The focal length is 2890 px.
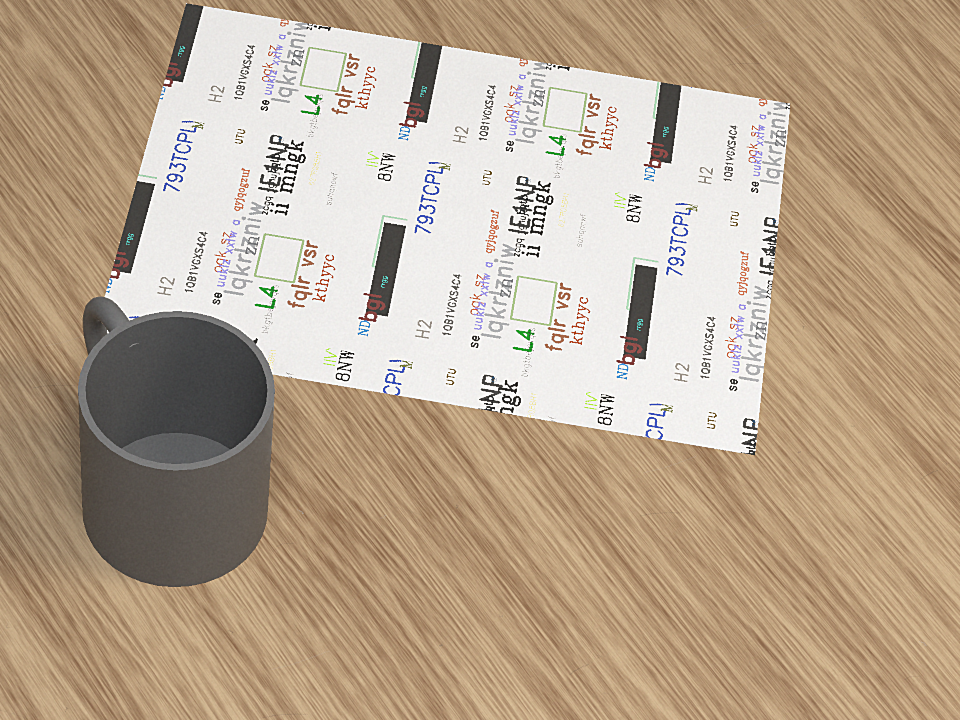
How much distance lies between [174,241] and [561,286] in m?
0.18

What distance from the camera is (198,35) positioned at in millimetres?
1390

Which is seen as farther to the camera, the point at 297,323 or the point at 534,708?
the point at 297,323

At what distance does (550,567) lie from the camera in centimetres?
123.0

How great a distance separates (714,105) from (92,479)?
389mm

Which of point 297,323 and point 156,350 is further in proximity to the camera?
point 297,323

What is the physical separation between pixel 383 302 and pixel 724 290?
158mm

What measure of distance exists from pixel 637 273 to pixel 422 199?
10.6cm

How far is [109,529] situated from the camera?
1.19 meters

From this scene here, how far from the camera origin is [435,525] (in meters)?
1.24

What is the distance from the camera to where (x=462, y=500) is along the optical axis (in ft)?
4.09

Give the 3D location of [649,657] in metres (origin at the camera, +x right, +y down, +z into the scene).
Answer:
(0.071, 0.124, 1.208)

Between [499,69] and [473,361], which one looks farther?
[499,69]

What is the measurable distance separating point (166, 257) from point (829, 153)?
0.32 metres

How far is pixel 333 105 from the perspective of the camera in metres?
1.37

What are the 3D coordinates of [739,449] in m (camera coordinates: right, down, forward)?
(0.115, 0.040, 1.275)

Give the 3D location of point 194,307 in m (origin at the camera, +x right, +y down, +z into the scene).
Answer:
(-0.128, -0.024, 1.294)

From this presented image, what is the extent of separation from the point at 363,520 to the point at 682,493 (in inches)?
5.53

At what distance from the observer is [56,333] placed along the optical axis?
1.28 meters

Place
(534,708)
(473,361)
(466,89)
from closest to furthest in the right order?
(534,708) < (473,361) < (466,89)

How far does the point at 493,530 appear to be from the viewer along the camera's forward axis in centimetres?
123.8

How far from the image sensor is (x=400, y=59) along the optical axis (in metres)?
1.39

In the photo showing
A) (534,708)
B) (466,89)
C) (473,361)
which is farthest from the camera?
(466,89)
